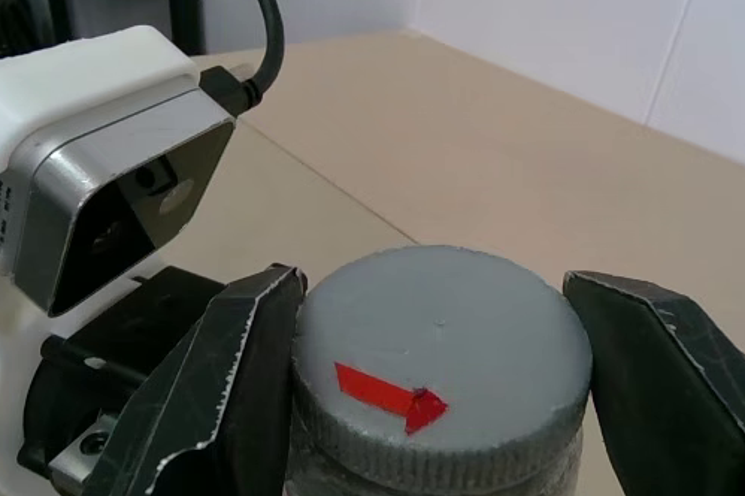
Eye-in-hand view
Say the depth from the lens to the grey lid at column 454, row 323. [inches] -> 3.6 in
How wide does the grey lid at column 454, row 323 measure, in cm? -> 4.3 cm
